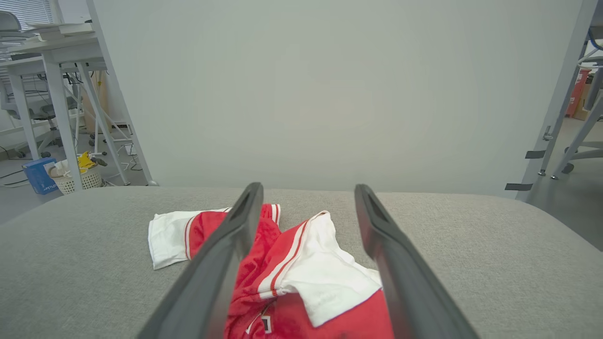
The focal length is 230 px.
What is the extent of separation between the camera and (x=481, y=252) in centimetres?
29.8

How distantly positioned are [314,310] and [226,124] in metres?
0.616

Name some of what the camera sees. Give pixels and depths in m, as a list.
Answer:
- garment [315, 278]: 0.204 m

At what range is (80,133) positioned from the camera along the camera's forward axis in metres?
2.298

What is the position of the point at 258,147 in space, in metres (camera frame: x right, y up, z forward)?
(-0.128, 0.065, 0.704)

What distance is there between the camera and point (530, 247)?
30.1 centimetres

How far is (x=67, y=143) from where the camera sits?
1.011m

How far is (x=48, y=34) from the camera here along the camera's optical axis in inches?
29.16

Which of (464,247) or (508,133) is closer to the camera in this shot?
(464,247)

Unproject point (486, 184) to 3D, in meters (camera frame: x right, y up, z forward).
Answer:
(0.503, -0.043, 0.612)

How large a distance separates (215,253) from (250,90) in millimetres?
622

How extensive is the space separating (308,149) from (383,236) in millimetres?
599

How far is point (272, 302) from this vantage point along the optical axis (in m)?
0.202

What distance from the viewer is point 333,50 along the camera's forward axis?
0.551 m

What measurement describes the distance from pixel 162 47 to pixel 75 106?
7.901ft

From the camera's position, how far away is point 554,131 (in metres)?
0.524

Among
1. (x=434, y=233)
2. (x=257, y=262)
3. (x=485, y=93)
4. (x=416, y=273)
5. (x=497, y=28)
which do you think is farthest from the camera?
(x=485, y=93)

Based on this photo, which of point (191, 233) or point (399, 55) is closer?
point (191, 233)
